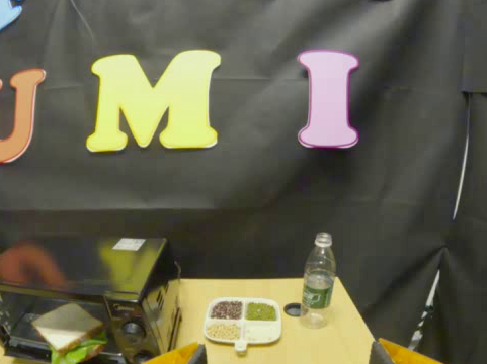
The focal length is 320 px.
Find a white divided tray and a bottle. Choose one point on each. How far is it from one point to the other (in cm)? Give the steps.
White divided tray: pixel (258, 330), depth ≈ 59.2 cm
Bottle: pixel (321, 264), depth ≈ 59.4 cm
Difference across the image ≈ 18.9 cm
Depth difference = 59.4 - 59.2 = 0.2 cm
Total distance = √(difference across the image² + depth difference²) = √(18.9² + 0.2²) = 18.9 cm
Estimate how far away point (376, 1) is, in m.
0.695
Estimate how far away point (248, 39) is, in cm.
71.5
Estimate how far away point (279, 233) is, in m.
0.886
